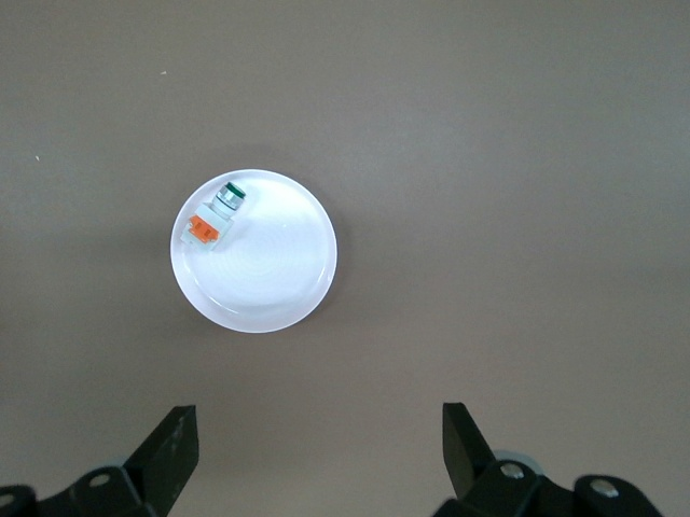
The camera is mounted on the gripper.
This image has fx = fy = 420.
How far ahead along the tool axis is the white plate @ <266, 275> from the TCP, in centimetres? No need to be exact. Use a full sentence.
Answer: Projected onto the approach axis, the distance from the fingertips to the white plate @ <266, 275> comes to 32 centimetres.
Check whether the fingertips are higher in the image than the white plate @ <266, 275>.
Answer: No.
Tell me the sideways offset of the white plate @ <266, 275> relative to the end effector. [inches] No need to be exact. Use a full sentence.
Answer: The left-right offset of the white plate @ <266, 275> with respect to the end effector is 3 inches left.
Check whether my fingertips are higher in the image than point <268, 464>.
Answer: Yes.
